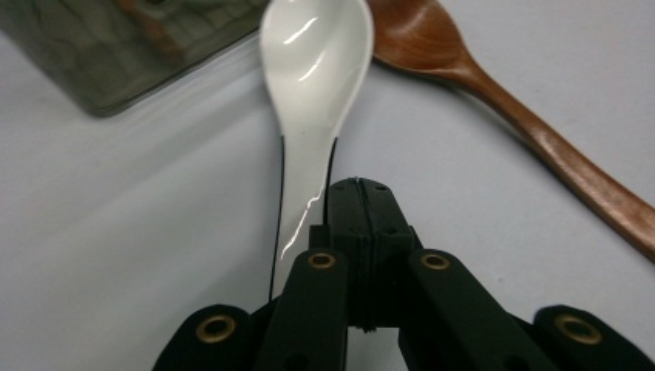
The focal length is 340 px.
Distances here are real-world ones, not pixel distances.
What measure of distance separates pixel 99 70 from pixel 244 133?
0.167ft

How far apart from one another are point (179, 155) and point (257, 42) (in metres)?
0.060

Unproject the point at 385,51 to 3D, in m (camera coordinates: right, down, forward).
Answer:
(0.023, -0.053, 0.132)

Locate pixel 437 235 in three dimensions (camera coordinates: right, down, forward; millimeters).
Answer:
(38, 17, 113)

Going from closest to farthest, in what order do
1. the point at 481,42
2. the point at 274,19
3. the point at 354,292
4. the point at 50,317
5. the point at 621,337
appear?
the point at 621,337 → the point at 354,292 → the point at 50,317 → the point at 274,19 → the point at 481,42

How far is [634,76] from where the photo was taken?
14.5 cm

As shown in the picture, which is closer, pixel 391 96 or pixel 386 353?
pixel 386 353

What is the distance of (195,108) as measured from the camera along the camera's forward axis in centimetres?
13.0

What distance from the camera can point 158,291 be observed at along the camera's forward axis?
10.3 centimetres

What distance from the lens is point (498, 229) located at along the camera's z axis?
0.115 meters

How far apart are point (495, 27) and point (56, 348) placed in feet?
0.672

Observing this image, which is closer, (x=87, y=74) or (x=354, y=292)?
(x=354, y=292)

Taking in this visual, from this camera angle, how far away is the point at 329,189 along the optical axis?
0.096 metres

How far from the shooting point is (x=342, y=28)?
0.423ft

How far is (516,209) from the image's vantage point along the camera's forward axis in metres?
0.118

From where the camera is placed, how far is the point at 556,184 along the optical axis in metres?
0.122

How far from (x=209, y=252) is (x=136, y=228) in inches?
1.04

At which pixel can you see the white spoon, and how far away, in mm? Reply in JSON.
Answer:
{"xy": [314, 93], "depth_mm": 123}
